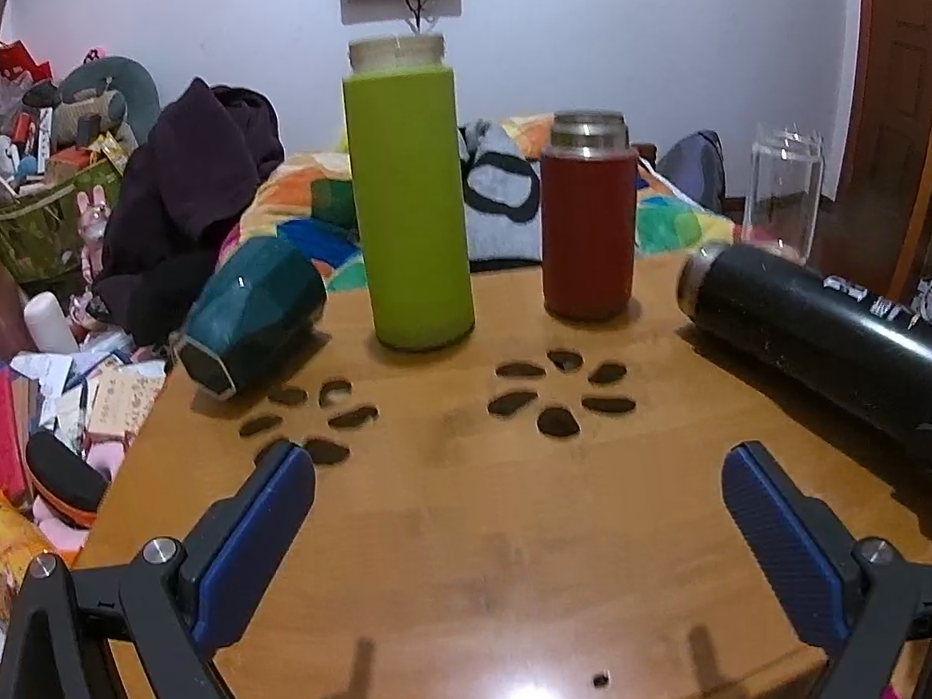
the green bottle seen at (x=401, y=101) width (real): 0.060 metres
